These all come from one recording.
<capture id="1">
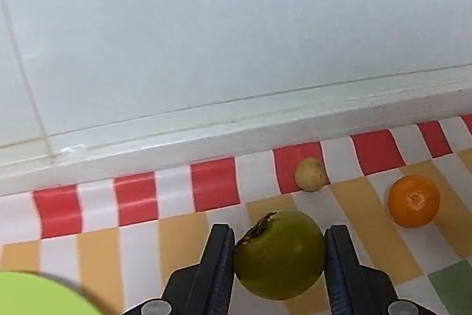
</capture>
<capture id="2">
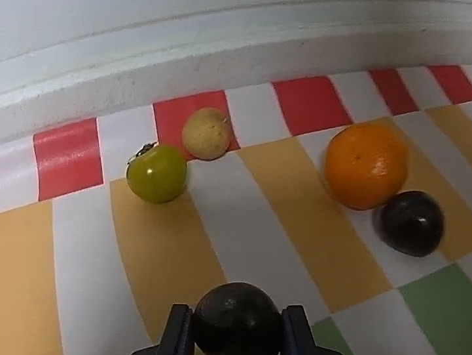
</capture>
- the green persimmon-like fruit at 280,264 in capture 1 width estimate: 30 mm.
